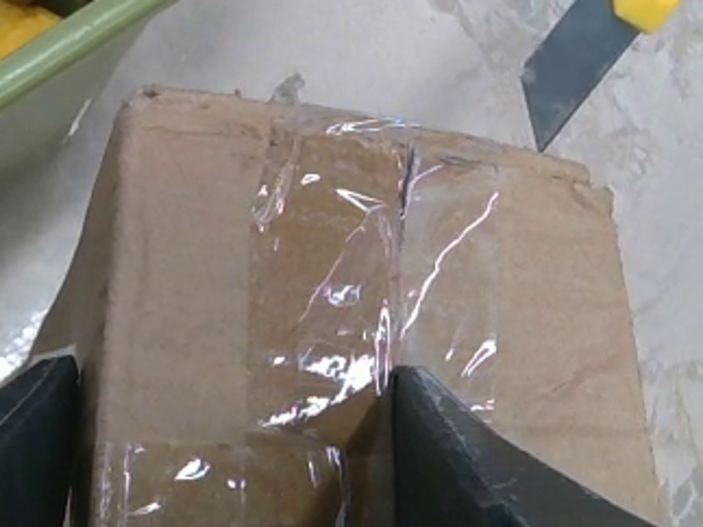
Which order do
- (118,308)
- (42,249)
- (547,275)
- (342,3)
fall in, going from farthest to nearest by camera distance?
(342,3), (42,249), (547,275), (118,308)

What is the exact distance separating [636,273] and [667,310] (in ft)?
0.089

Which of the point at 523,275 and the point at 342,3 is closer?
the point at 523,275

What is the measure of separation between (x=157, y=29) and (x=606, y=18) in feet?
0.863

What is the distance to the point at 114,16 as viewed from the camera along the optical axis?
7.56 inches

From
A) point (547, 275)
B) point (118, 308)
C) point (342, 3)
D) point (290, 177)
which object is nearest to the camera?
point (118, 308)

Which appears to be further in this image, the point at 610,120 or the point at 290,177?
the point at 610,120

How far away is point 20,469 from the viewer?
0.106 meters

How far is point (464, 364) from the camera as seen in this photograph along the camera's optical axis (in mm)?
149

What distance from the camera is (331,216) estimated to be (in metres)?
0.145

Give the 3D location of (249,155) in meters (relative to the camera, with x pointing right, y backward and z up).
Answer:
(-0.017, -0.141, 0.018)

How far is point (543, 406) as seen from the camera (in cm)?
15.4

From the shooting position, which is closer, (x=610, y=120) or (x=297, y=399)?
(x=297, y=399)

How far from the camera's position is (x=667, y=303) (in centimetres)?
48.7

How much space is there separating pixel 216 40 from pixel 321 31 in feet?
0.192

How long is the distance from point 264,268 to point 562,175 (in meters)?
0.070

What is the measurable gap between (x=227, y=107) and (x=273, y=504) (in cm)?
6.5

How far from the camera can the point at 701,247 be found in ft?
1.684

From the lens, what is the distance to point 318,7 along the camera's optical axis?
1.420 feet

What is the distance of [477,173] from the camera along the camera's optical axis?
6.42 inches

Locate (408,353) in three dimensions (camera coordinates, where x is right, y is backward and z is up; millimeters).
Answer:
(9, -144, -15)

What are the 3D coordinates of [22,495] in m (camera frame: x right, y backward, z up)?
(-0.043, -0.107, -0.030)

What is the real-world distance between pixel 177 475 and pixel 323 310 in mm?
36
